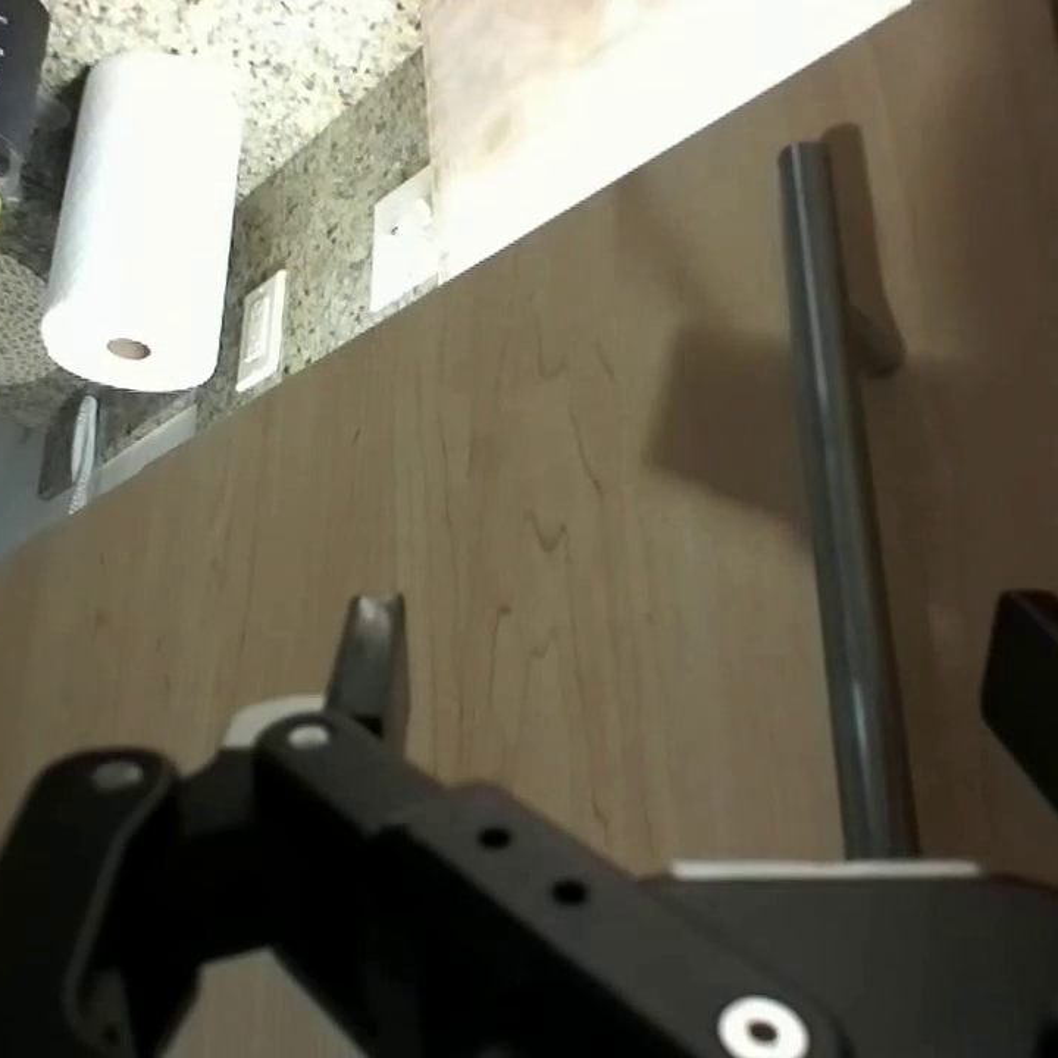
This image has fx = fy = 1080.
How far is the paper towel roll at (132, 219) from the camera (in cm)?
96.5
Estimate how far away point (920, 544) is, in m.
0.22
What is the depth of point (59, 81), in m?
1.08
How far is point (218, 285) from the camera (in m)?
1.05
